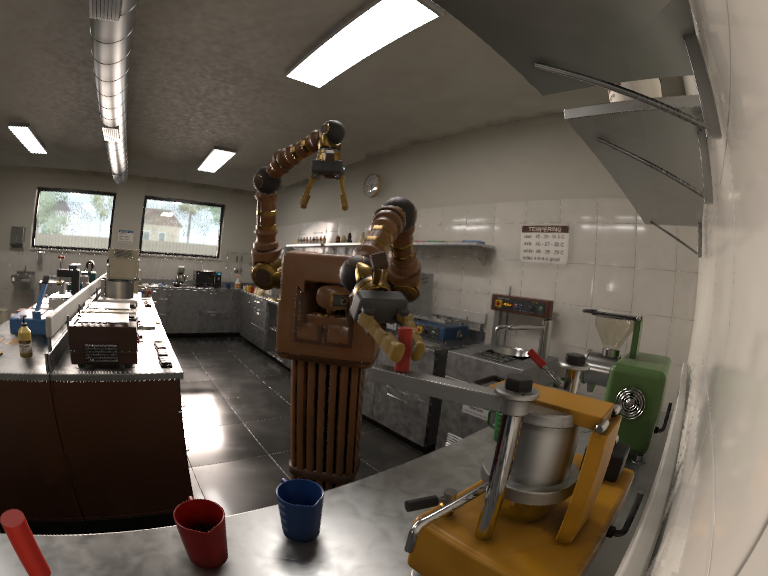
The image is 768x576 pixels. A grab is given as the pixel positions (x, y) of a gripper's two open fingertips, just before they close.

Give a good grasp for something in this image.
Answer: [[180, 543], [231, 535]]

